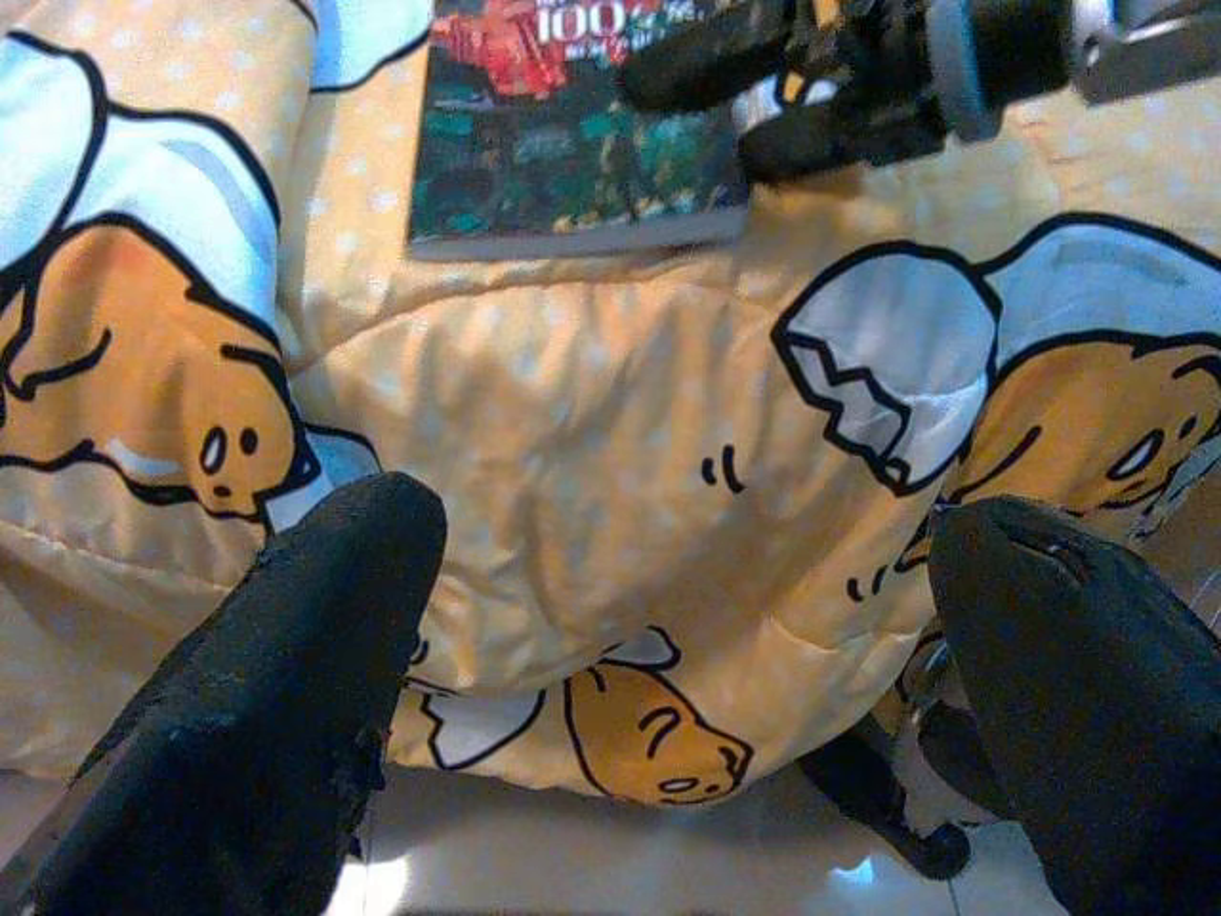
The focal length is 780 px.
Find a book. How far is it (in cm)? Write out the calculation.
Location: (537, 163)
Opposite edges: (420, 129), (733, 129)
Size in pixels = 733 - 420 = 313 px
True size ≈ 14.2 cm
Depth = focal length * true size / size in pixels = 780 * 14.2 / 313 = 35.4 cm
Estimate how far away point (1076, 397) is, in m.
0.374
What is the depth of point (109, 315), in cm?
31.6
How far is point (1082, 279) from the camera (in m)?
0.350
